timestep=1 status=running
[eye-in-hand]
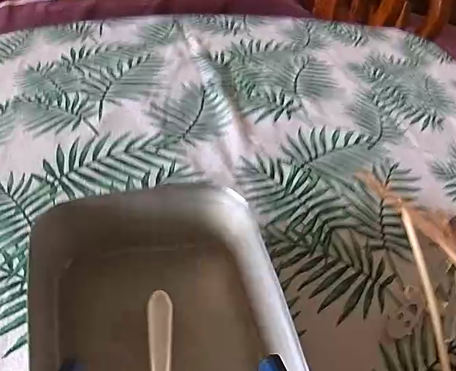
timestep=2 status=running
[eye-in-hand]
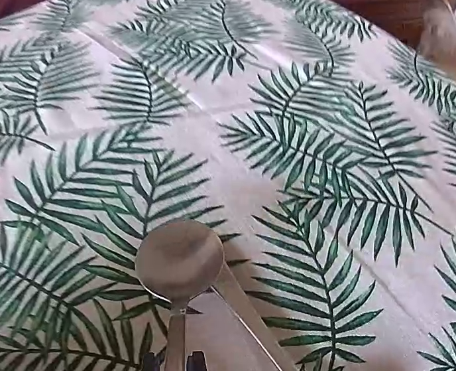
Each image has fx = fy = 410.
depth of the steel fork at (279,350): 199 mm
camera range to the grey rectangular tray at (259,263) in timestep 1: 212 mm
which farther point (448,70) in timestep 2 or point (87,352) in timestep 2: point (448,70) in timestep 2
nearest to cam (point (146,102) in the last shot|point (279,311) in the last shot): point (279,311) in the last shot
